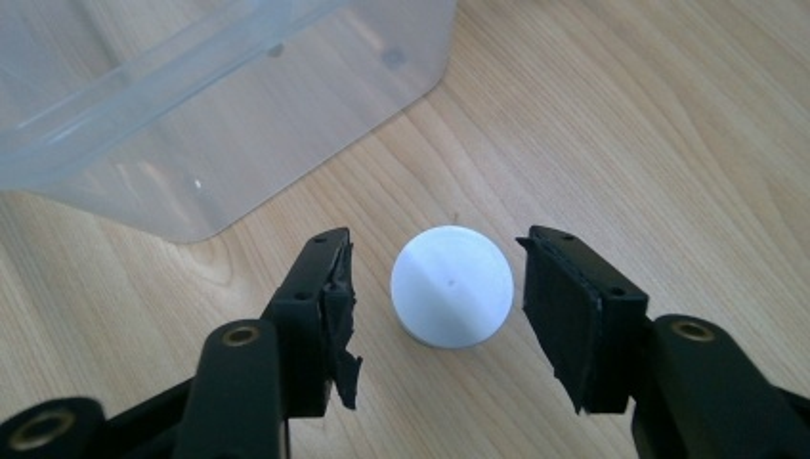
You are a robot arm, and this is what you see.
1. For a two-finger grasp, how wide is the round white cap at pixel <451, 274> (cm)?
3.9
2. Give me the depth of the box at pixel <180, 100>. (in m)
0.111
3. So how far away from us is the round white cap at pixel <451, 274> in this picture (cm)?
13.4
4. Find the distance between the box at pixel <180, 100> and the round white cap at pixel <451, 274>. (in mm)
93
